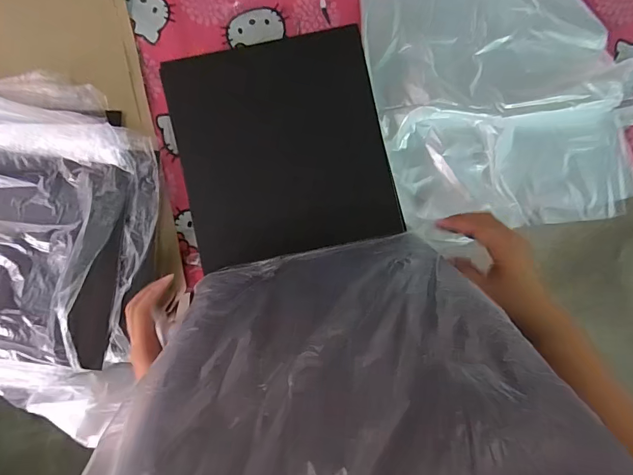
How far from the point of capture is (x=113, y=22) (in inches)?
21.51

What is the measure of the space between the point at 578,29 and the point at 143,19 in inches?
22.68

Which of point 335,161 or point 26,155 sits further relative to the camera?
point 335,161

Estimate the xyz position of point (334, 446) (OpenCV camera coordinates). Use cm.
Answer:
(0.9, 10.6, 19.1)

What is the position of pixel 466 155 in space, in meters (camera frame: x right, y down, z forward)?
(0.197, -0.107, 0.517)

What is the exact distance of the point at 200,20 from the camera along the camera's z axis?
54.9 cm

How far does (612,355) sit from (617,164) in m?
1.176

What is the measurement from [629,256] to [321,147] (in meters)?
1.153

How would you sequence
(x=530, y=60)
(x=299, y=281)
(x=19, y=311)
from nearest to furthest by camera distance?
(x=299, y=281) < (x=19, y=311) < (x=530, y=60)

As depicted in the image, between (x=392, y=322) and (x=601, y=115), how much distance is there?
440 millimetres

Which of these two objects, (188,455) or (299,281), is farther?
(299,281)

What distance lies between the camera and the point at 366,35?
1.767ft

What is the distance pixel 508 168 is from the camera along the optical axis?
1.666ft

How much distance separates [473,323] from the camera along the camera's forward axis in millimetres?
266

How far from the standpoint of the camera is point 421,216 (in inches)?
19.75

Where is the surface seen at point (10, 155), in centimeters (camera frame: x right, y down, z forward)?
(-36.2, -9.6, 47.6)

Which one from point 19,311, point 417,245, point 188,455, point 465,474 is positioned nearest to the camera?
point 465,474

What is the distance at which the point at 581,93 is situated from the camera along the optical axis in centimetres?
50.1

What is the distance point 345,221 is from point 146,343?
0.348 metres

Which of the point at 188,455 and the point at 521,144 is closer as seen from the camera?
the point at 188,455

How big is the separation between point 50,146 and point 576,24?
0.684 meters

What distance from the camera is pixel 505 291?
37.4 centimetres

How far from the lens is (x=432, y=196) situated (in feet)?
1.660
